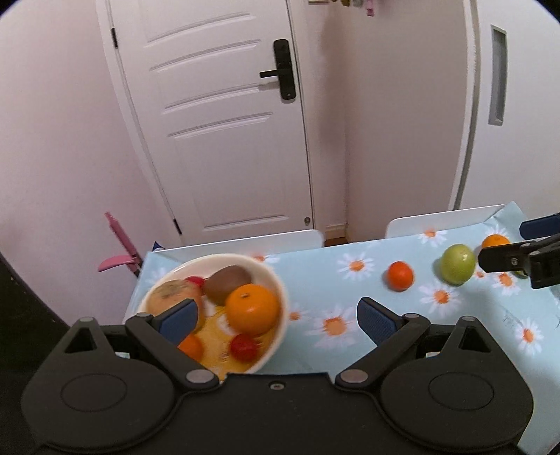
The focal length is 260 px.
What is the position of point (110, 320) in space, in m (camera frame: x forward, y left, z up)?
(0.811, 0.631, -0.297)

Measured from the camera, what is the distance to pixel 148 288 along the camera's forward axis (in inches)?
13.50

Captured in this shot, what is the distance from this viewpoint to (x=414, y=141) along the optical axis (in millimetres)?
545

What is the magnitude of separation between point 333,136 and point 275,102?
1.032ft

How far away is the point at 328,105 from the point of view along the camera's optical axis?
104.6 cm

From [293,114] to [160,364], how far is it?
1181mm

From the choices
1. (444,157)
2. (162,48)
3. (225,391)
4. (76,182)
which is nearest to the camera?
(225,391)

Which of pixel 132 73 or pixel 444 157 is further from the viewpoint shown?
pixel 132 73

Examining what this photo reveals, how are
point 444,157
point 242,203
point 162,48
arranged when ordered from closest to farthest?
point 444,157
point 162,48
point 242,203

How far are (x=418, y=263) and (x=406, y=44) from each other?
0.494 meters

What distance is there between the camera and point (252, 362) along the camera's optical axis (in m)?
0.269

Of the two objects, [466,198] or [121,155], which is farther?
[121,155]

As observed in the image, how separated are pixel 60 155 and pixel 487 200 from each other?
122.0cm

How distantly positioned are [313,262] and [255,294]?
12.7cm

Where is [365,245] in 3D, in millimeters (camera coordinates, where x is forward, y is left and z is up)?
(390, -136, -5)

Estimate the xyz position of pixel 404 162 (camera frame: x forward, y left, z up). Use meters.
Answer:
(0.626, -0.344, 0.215)

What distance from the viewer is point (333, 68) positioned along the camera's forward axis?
3.046ft

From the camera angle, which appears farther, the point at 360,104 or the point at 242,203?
the point at 242,203

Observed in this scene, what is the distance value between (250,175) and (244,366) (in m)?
1.104

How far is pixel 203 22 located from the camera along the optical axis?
0.768m

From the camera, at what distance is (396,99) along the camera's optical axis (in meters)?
0.570

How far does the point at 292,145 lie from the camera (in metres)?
1.169

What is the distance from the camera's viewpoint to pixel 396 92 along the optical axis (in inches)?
21.88
